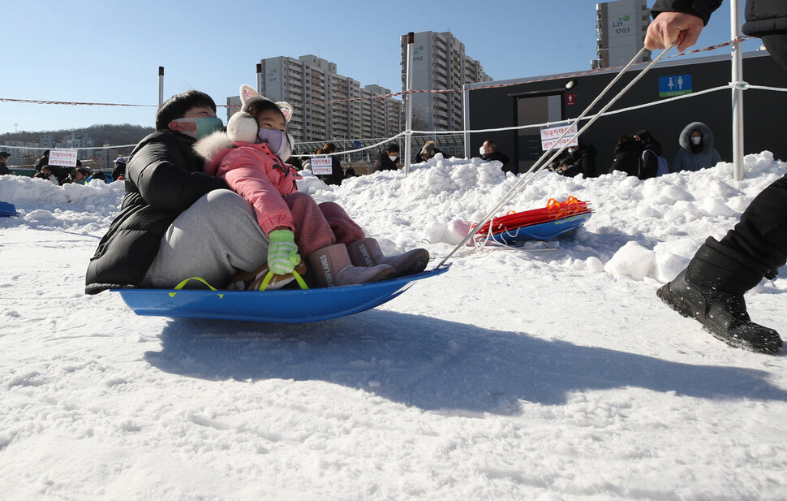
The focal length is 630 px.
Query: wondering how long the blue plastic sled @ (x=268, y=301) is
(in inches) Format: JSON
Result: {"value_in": 32.8}
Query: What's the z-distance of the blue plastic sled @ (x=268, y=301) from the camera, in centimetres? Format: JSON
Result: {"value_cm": 158.9}
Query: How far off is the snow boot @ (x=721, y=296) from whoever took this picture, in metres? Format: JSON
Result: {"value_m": 1.659}
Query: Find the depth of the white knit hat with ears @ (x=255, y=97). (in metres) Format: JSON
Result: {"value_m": 1.983}
